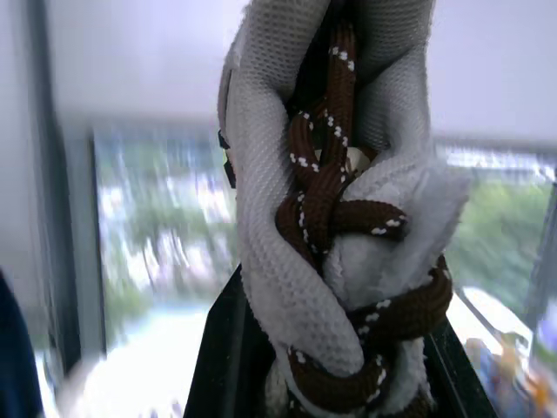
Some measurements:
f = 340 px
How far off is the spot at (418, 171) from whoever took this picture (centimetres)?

I'd say 6.2 cm.

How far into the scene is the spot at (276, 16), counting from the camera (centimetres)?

Maybe 6.5 cm.

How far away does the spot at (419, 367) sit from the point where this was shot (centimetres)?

6.0 cm.

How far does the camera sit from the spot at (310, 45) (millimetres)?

It's about 71 mm away.

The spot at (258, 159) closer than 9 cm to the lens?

Yes.

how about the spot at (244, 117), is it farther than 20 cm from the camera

No.

